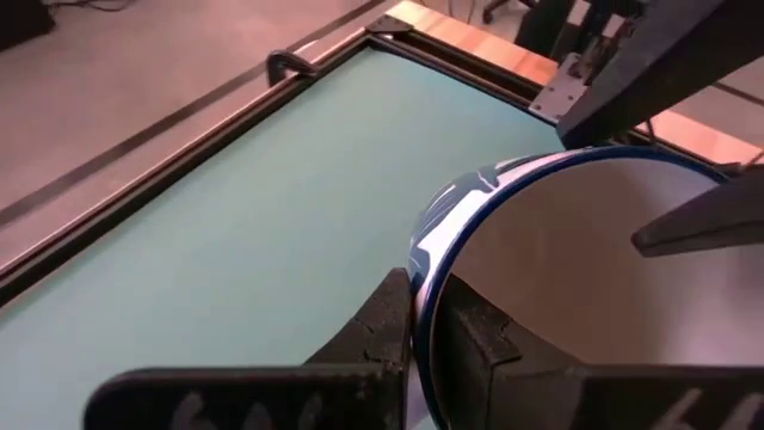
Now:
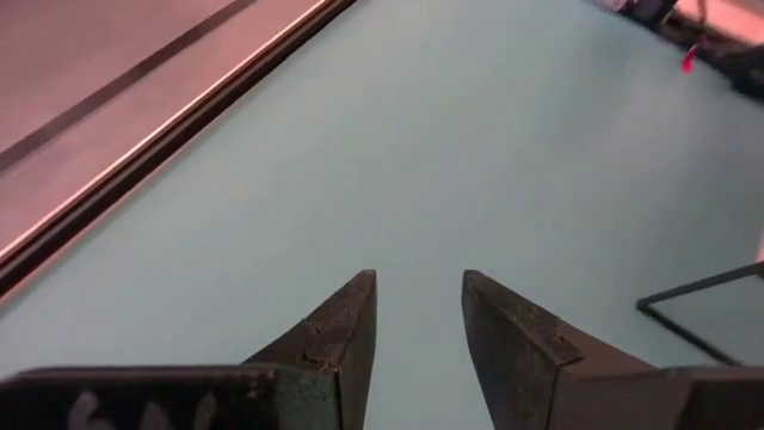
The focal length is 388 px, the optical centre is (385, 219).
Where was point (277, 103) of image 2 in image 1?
[148, 246]
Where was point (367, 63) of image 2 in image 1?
[266, 195]
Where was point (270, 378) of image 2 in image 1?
on the gripper
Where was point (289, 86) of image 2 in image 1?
[168, 224]
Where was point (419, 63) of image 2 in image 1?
[328, 193]
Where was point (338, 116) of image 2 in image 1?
[219, 262]
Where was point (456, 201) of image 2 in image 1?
hidden
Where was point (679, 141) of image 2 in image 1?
hidden
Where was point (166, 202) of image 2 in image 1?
out of view
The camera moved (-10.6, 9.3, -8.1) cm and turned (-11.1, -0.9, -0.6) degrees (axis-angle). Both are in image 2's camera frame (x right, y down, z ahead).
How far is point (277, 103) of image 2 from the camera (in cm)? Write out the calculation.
In image 1: (148, 246)
Lens distortion: small
Without the rotation = (148, 246) rotated by (11.1, 0.9, 0.6) degrees = (155, 168)
Disparity in x = 155 - 277 = -122 px
Pixels from centre = 155 - 385 = -230 px
Depth = (focal length × move right - pixels from centre × move ahead) / disparity = (388 × (-10.6) - (-230) × (-8.1)) / (-122) = (-4112.8 - 1863) / (-122) = -5975.8 / (-122) = 49.0 cm
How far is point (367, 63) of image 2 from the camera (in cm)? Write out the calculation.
In image 1: (266, 195)
Lens distortion: small
Without the rotation = (266, 195) rotated by (11.1, 0.9, 0.6) degrees = (270, 117)
Disparity in x = 270 - 367 = -97 px
Pixels from centre = 270 - 385 = -115 px
Depth = (focal length × move right - pixels from centre × move ahead) / disparity = (388 × (-10.6) - (-115) × (-8.1)) / (-97) = (-4112.8 - 931.5) / (-97) = -5044.3 / (-97) = 52.0 cm
